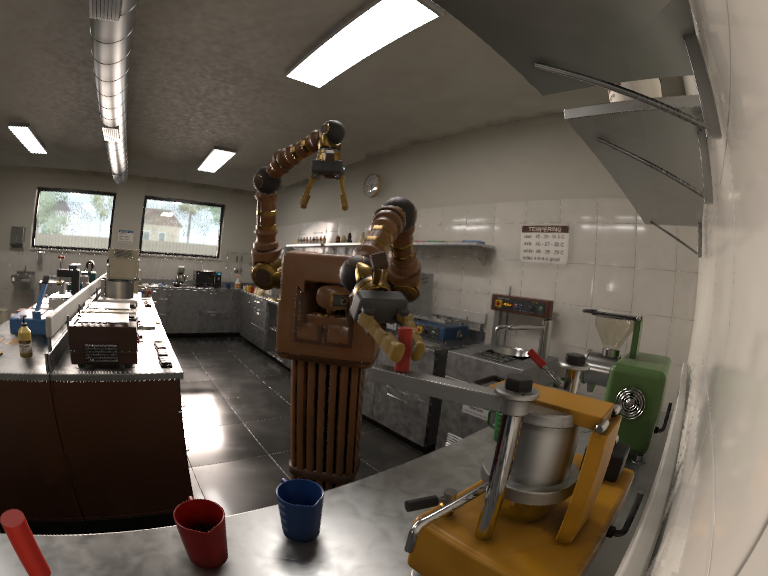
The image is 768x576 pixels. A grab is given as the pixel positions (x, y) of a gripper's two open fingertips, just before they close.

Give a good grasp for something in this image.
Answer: [[180, 543], [231, 535]]

